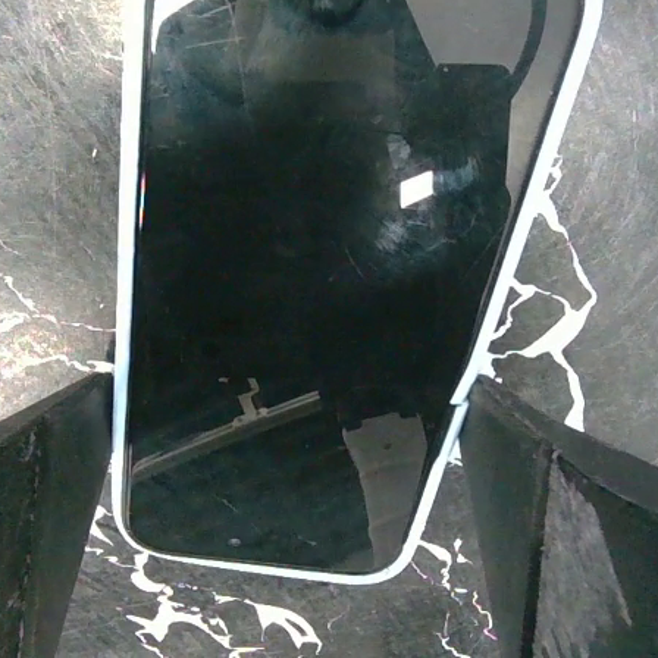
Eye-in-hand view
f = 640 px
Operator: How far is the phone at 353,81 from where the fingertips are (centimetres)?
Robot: Around 7.0 cm.
